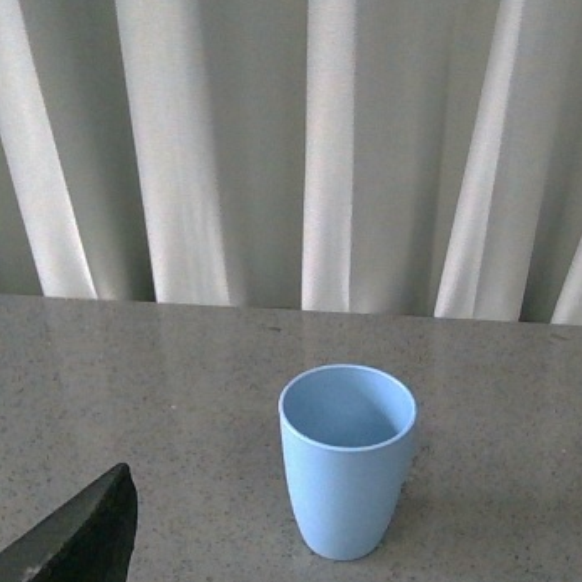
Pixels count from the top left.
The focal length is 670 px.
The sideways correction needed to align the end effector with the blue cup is 0.8cm to the left.
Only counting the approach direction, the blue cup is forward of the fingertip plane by 19.6cm.
